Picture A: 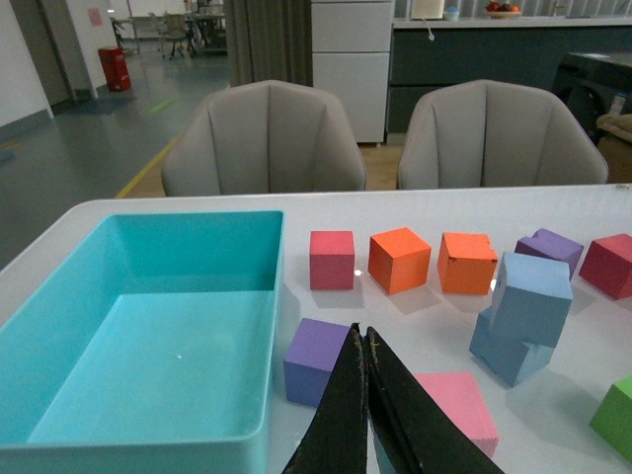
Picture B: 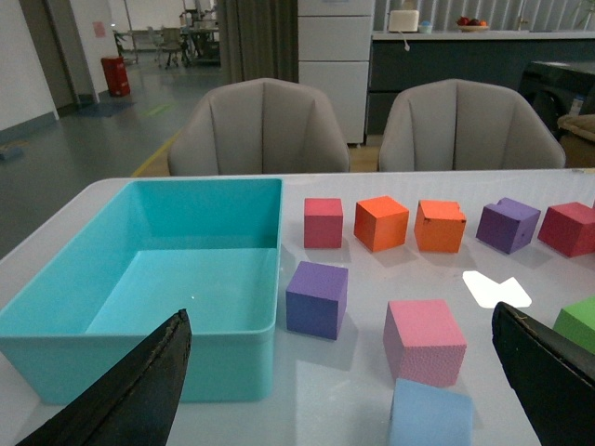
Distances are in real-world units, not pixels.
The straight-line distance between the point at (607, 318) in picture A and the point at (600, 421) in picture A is 18 centimetres.
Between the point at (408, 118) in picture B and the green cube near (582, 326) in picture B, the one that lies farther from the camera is the point at (408, 118) in picture B.
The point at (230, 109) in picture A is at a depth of 95 centimetres.
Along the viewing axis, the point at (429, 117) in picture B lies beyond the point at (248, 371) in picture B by 70 centimetres.
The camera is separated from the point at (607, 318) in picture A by 48 centimetres.
